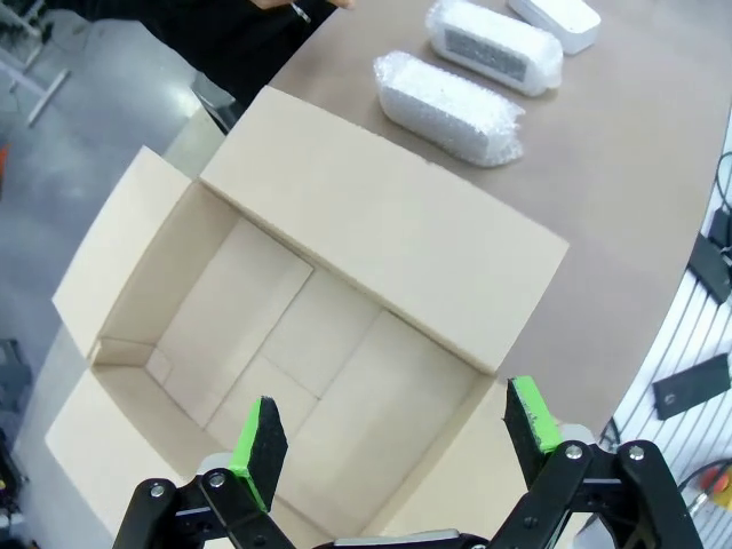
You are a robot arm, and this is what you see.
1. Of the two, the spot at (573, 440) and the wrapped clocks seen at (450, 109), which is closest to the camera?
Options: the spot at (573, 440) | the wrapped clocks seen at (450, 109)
the spot at (573, 440)
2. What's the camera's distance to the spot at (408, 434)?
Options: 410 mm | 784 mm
410 mm
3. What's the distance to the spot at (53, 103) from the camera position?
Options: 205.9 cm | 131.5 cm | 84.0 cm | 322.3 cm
205.9 cm
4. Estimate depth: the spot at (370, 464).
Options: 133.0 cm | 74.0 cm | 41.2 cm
41.2 cm
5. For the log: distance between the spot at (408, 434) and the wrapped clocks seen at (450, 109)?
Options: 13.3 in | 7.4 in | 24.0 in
13.3 in
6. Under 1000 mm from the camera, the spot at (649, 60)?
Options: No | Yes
Yes
